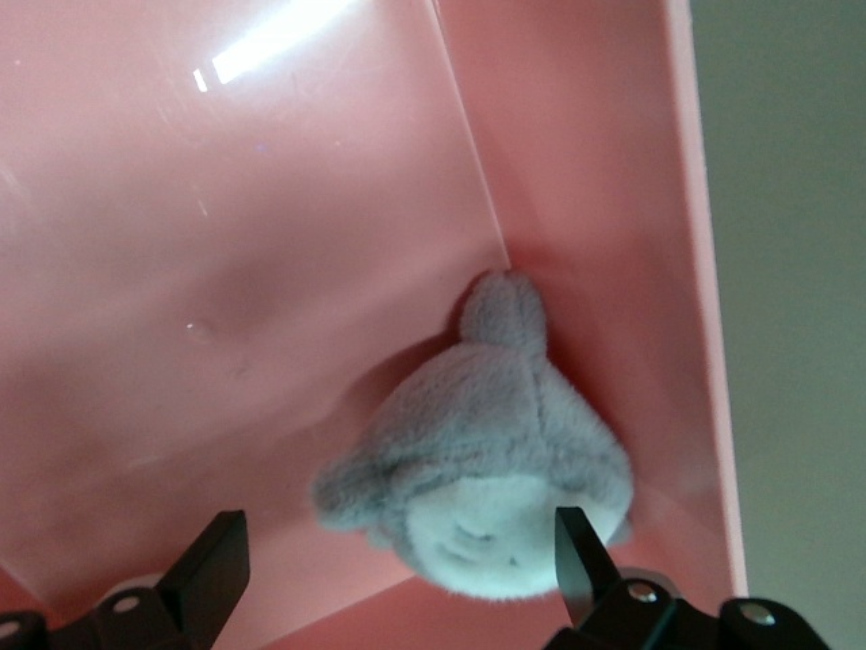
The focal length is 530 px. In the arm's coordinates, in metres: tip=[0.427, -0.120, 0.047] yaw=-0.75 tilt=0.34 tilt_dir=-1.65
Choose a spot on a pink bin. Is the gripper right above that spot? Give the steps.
Pink bin: pixel (272, 271)
Spot straight below the gripper: (401, 517)
Error right in the image ≈ -0.034 m
Error up in the image ≈ 0.068 m
Image right, in the arm's axes = (cos(yaw), sin(yaw)) = (cos(-0.75), sin(-0.75)) = (0.732, -0.682)
Image up, in the arm's axes = (-sin(yaw), cos(yaw)) = (0.682, 0.732)
Move = error right × image right + error up × image up = -0.034 × (0.732, -0.682) + 0.068 × (0.682, 0.732) = (0.021, 0.073) m
Goal = tip + move = (0.427, -0.120) + (0.021, 0.073) = (0.448, -0.047) m
Length of the move = √(0.021² + 0.073²) = 0.076 m
Lined up (within 0.02 m)? 0.076 ≥ 0.02, so no
